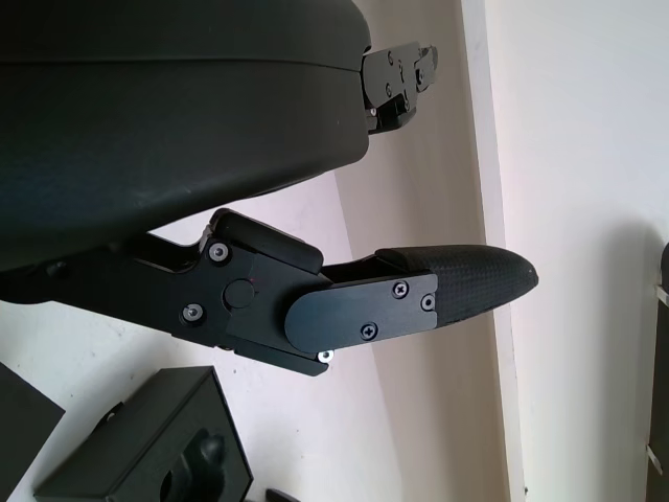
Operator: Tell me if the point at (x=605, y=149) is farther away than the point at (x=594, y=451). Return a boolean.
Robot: False
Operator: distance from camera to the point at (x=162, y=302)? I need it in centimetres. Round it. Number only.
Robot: 8
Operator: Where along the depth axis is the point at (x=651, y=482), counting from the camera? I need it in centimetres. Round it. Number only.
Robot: 67
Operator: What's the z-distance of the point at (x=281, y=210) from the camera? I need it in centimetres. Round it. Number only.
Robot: 41
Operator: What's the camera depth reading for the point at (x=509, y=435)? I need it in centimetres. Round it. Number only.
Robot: 68
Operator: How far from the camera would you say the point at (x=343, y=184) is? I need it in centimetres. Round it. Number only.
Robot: 64
